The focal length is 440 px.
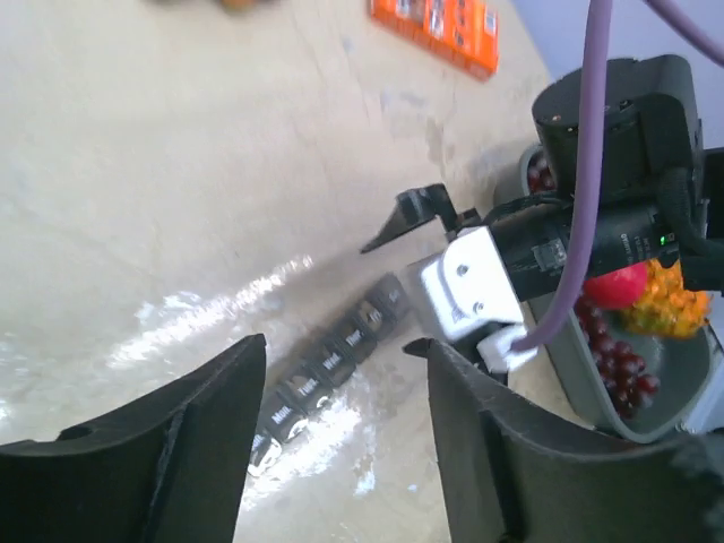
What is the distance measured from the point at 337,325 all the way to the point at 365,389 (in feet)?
0.219

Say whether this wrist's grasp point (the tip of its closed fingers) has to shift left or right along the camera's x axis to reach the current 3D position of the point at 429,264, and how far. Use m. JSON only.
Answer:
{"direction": "right", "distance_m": 0.037}

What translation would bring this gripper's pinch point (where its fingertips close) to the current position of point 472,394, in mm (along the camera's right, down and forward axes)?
(30, 1, -54)

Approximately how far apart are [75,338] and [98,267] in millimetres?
52

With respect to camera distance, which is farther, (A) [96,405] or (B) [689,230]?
(A) [96,405]

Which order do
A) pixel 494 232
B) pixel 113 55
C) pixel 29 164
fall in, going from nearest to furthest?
1. pixel 494 232
2. pixel 29 164
3. pixel 113 55

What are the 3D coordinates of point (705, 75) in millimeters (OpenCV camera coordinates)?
(436, -259, 566)

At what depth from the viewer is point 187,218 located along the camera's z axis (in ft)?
1.147

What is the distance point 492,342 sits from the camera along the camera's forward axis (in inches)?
8.08

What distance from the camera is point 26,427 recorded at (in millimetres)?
271

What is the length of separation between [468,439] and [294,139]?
375 mm

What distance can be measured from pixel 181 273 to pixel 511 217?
245mm

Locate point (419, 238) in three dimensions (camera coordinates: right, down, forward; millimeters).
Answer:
(52, -38, 459)

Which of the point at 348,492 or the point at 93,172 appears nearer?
the point at 93,172

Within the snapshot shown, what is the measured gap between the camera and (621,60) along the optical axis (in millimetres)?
216

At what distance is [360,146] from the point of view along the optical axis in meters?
0.451

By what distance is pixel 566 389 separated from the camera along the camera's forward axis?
503mm

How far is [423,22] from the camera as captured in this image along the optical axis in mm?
509

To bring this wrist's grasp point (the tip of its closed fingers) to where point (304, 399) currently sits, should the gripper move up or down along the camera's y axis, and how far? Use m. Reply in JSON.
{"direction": "down", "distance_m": 0.071}

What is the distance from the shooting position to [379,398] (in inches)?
15.47

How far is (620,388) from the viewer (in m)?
0.478

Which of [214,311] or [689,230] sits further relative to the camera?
[214,311]

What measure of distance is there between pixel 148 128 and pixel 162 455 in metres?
0.348

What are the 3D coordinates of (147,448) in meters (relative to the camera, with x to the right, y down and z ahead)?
(-0.034, 0.027, 0.067)

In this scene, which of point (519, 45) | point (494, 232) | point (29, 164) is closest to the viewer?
point (494, 232)

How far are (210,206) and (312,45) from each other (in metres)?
0.216

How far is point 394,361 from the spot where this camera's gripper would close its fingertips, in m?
0.269
